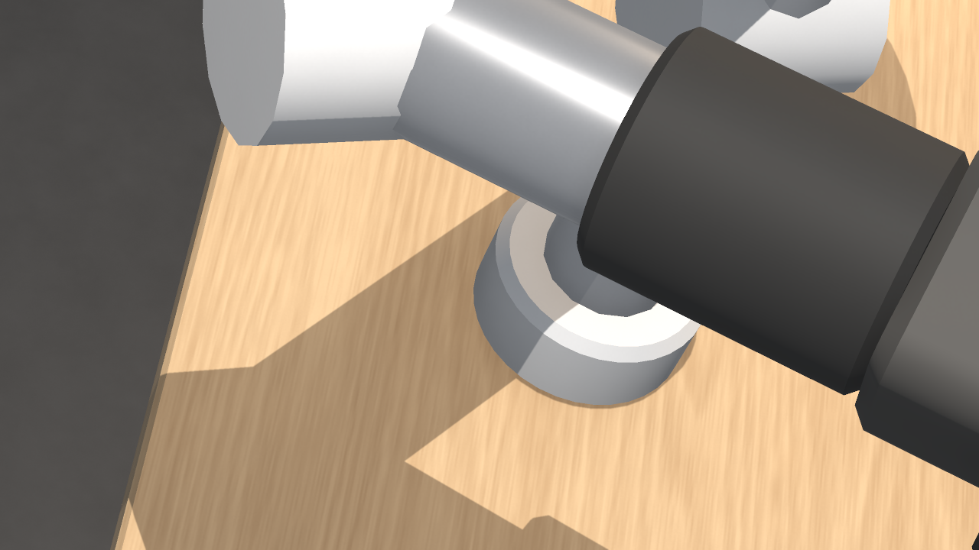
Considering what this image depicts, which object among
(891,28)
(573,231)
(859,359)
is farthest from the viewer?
(891,28)

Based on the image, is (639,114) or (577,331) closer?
(639,114)

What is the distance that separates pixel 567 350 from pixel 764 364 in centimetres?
9.7

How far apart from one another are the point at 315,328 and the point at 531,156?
0.360 m

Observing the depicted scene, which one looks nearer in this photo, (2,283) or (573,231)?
(573,231)

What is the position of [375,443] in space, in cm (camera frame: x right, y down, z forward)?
(-3.9, 5.8, 100.2)

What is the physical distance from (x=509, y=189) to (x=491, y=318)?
34.3 centimetres

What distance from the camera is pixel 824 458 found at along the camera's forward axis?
1056 mm

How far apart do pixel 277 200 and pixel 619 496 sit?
16.4 centimetres

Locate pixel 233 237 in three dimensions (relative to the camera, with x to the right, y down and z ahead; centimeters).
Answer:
(-9.1, -1.3, 103.6)

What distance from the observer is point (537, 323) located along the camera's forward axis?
1.012 m

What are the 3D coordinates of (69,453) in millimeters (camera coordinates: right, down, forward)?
(-288, 123, 2008)

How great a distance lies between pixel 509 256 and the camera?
1.023 meters

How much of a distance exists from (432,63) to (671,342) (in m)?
0.365

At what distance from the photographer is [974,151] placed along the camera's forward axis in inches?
46.15

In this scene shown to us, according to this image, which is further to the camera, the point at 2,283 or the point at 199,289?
the point at 2,283

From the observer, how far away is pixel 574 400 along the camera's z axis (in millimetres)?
1032

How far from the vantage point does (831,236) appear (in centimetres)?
64.8

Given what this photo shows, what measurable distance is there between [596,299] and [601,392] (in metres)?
0.036

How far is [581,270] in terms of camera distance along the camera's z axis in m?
1.008

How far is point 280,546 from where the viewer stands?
966 mm

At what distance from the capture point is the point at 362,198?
1064mm

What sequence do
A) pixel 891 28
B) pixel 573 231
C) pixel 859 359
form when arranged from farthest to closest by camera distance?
1. pixel 891 28
2. pixel 573 231
3. pixel 859 359
